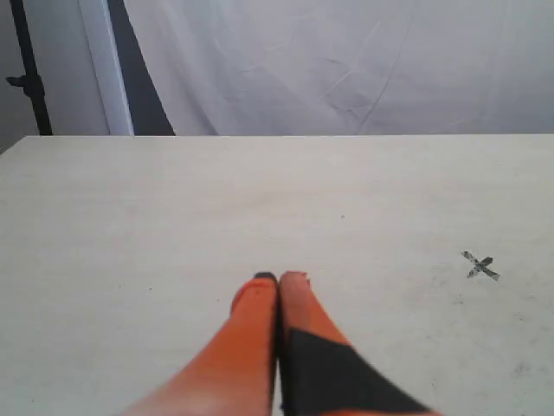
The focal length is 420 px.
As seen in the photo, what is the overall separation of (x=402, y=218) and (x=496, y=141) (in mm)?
287

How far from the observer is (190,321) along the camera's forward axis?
1.178ft

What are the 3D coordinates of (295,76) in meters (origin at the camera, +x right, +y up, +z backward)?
(0.037, 0.206, -0.785)

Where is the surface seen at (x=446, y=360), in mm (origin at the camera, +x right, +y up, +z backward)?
(128, -128, -321)

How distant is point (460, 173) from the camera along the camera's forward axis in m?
0.577

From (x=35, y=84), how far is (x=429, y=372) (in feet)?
2.868

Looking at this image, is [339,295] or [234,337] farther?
[339,295]

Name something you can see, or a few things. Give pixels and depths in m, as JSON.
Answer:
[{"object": "dark stand", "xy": [28, 68], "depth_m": 0.800}]

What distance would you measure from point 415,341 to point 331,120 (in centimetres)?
54.8

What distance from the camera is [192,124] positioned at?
851 mm

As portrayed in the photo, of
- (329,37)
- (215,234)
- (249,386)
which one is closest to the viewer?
(249,386)

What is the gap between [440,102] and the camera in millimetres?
801

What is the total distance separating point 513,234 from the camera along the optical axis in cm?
45.8

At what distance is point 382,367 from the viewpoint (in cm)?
31.7

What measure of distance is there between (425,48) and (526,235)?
1.381ft

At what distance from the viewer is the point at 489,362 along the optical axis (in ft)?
1.050

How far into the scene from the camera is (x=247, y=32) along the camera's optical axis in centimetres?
75.1

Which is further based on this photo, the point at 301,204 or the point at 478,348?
the point at 301,204
